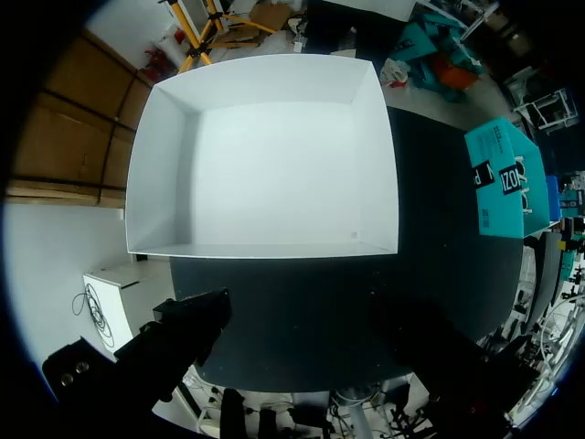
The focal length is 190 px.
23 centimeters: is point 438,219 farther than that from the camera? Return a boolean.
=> True
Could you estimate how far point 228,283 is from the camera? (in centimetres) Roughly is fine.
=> 34
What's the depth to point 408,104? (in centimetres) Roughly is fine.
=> 110
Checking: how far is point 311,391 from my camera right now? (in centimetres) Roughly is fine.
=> 35
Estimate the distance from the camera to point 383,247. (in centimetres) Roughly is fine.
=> 25
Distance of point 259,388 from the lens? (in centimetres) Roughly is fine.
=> 35
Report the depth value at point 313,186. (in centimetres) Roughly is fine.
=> 34
